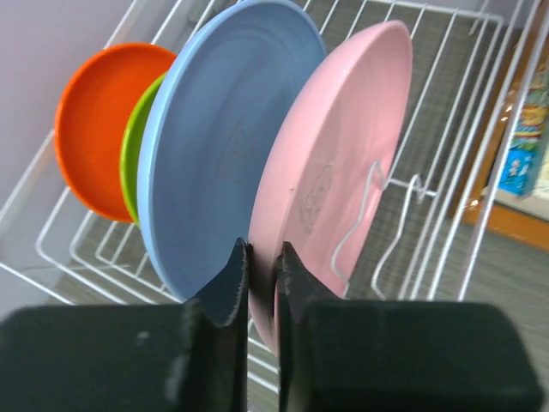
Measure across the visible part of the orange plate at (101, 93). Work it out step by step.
Actual size: about 12.1 cm
Edges: (83, 202), (126, 44)
Size in pixels = sqrt((126 - 83)^2 + (202 - 44)^2) = 164 px
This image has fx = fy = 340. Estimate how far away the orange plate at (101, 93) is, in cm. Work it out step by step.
Depth = focal length * actual size / size in pixels = 340 * 12.1 / 164 = 25.1 cm
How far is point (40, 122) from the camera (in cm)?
30.2
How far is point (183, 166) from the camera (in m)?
0.175
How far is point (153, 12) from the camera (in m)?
0.355
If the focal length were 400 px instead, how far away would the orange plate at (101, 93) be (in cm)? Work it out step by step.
Depth = focal length * actual size / size in pixels = 400 * 12.1 / 164 = 29.5 cm
